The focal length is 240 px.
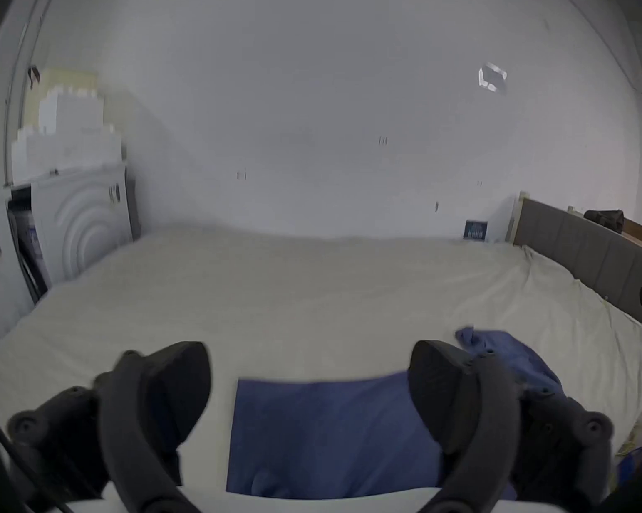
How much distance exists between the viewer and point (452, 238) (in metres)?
1.161

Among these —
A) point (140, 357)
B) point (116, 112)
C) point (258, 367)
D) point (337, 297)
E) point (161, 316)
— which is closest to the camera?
point (140, 357)

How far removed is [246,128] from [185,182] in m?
0.404

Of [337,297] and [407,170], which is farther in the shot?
[407,170]

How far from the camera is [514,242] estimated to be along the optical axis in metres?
1.124

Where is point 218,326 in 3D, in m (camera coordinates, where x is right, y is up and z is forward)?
(-0.218, -0.156, 0.466)

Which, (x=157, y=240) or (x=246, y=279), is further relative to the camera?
(x=157, y=240)

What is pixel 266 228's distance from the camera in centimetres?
111.1

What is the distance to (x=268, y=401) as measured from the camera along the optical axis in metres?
0.329

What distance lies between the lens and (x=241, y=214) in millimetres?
1077

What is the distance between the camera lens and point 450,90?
87.5cm

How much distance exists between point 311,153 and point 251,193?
0.334m

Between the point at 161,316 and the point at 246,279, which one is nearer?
the point at 161,316

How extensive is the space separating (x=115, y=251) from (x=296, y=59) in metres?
1.116

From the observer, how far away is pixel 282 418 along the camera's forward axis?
30.4cm

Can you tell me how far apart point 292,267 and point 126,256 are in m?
0.627

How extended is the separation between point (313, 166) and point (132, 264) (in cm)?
84.0

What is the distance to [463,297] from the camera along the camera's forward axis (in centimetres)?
63.8

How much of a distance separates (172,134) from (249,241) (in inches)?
26.47

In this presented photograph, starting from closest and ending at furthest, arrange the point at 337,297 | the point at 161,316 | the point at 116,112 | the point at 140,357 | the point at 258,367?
the point at 140,357, the point at 258,367, the point at 161,316, the point at 337,297, the point at 116,112

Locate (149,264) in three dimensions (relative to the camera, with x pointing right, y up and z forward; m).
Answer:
(-0.568, -0.038, 0.654)

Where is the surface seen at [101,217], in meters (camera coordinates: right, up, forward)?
(-0.934, 0.143, 0.705)

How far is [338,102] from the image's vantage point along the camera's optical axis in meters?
0.894
